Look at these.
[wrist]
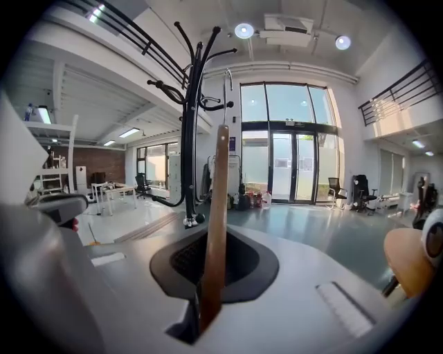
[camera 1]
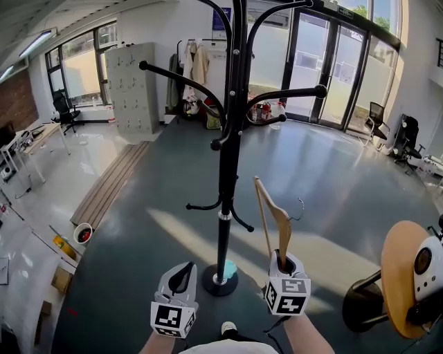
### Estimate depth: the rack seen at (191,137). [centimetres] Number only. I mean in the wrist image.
32

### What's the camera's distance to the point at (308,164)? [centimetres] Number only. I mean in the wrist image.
282

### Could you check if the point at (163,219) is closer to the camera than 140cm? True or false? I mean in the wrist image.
false

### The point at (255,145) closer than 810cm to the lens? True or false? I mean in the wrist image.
true

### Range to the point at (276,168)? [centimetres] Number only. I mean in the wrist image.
312

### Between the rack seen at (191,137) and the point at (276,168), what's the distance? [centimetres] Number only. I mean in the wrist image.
337

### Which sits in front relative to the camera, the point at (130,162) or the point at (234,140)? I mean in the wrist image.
point at (234,140)

